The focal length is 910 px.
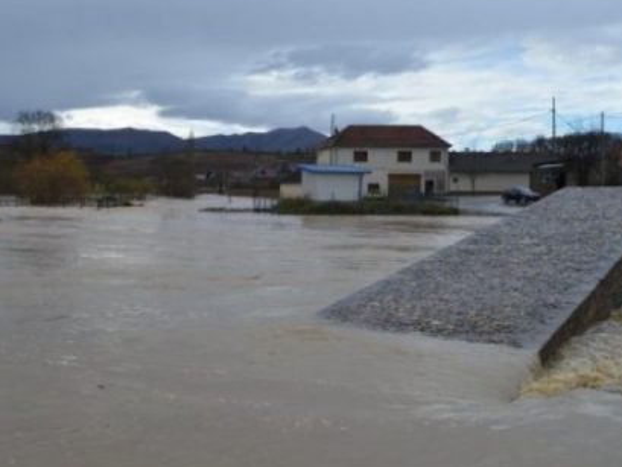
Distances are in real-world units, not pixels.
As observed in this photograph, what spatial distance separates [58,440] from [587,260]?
35.9 feet

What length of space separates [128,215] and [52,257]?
3107cm

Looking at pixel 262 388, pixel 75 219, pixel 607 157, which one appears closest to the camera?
pixel 262 388

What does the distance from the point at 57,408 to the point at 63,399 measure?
346mm

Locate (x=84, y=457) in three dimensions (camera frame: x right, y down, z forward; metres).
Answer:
(-1.71, 1.68, 6.83)

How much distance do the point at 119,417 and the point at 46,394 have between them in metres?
1.13

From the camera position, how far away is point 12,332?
39.5 feet

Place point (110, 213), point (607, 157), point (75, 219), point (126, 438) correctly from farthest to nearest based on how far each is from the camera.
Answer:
point (607, 157)
point (110, 213)
point (75, 219)
point (126, 438)

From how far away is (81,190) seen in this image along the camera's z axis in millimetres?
73588

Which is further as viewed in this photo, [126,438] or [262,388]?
[262,388]

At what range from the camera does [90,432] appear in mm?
7469

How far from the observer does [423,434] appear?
768cm

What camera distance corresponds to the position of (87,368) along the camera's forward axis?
986 centimetres

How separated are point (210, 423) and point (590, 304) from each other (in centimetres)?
766

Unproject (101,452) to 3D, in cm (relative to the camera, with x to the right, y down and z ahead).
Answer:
(-161, 168, 697)

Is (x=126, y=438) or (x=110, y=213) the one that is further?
(x=110, y=213)

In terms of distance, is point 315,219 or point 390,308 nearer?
point 390,308

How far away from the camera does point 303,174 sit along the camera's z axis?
61.5 meters

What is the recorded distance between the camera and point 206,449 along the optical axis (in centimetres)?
712

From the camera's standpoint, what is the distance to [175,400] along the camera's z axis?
8584 mm

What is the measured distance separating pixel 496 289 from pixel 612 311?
2165 millimetres

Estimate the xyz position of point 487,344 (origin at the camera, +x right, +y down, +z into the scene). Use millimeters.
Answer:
(2188, 1377, 11350)

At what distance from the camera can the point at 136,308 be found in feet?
47.5
